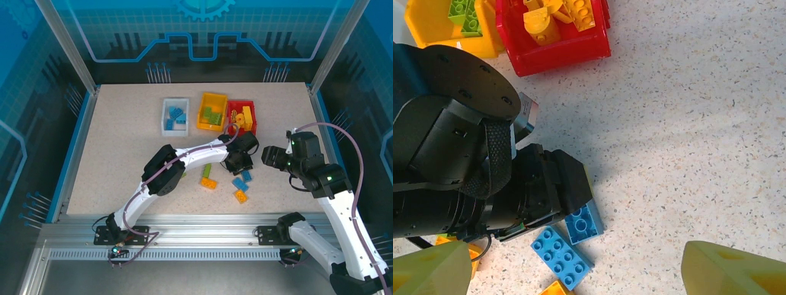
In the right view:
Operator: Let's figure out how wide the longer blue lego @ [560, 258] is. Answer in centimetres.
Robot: Maybe 3.3 centimetres.
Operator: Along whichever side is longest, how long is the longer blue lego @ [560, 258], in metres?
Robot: Looks like 0.063 metres.
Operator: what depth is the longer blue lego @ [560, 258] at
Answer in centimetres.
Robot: 31.3 centimetres or so.
